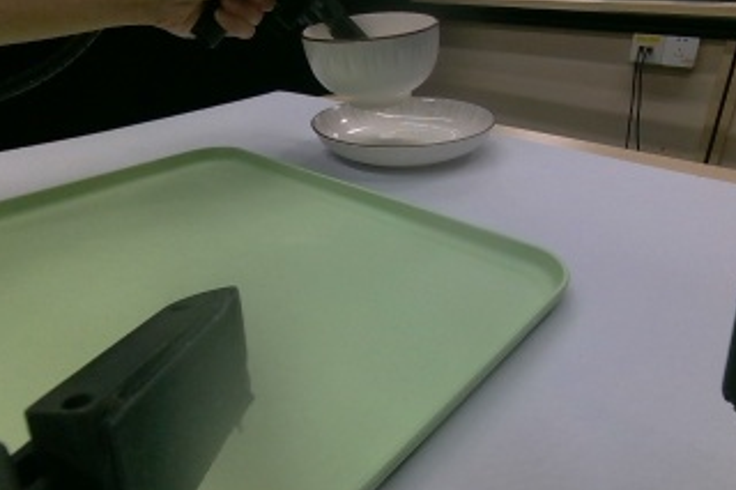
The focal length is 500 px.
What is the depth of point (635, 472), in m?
0.187
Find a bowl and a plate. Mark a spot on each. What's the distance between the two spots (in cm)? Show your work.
Bowl: at (371, 70), depth ~ 39.1 cm
Plate: at (419, 132), depth ~ 53.5 cm
Offset in the image plane ~ 3.3 cm
Depth offset = 53.5 - 39.1 = 14.4 cm
Distance = sqrt(offset in the image plane**2 + depth offset**2) = sqrt(3.3**2 + 14.4**2) = 14.8 cm
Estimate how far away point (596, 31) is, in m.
1.399
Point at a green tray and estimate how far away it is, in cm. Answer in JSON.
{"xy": [396, 297], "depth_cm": 27.7}
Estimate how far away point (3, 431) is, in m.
0.202
